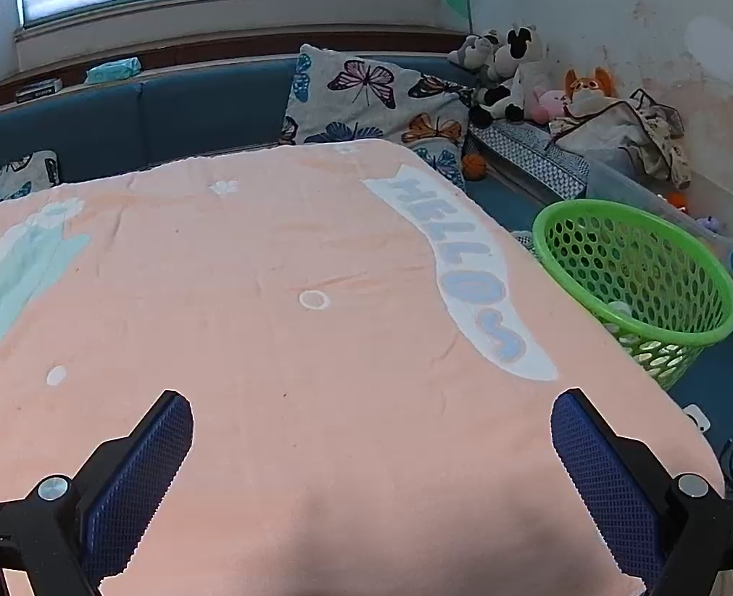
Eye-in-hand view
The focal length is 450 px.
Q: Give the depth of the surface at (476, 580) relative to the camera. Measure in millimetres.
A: about 194 mm
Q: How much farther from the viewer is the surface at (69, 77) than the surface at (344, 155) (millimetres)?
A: about 548 mm
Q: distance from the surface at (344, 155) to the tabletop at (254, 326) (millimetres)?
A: about 402 mm
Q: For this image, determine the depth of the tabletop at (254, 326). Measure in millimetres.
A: about 347 mm
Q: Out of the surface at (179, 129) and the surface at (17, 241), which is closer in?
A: the surface at (17, 241)
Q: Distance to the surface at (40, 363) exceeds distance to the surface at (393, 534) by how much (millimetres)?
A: about 77 mm
